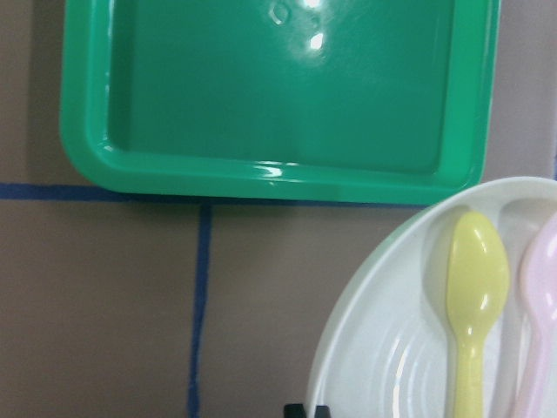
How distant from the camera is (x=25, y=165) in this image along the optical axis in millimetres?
245

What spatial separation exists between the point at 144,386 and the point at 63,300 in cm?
8.1

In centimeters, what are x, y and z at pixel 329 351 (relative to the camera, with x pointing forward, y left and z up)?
(14.6, -1.8, -5.1)

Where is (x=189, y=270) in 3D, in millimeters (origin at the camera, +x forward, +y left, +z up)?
(284, 63, -42)

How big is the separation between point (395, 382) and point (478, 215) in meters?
0.076

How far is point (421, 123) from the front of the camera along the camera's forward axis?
1.103ft

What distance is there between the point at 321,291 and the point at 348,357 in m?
0.166

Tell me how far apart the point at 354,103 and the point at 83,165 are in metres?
0.197

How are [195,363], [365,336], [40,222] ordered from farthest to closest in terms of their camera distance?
[195,363] → [40,222] → [365,336]

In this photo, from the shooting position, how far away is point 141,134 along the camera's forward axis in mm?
260

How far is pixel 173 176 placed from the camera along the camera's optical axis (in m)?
0.246

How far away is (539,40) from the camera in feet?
1.236

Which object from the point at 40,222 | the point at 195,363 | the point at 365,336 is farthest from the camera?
the point at 195,363

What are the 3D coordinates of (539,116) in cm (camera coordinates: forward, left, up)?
(38.4, -24.8, 9.0)

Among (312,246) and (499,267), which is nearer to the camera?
(499,267)

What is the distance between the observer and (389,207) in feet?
1.111

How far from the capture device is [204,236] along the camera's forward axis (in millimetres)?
284

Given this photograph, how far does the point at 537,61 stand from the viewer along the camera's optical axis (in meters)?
0.378

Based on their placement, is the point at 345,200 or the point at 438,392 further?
the point at 345,200

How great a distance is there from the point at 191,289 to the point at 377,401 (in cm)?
16.2

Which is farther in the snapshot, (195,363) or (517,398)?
(195,363)

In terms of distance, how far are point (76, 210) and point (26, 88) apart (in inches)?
3.07

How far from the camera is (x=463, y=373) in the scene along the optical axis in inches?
6.71
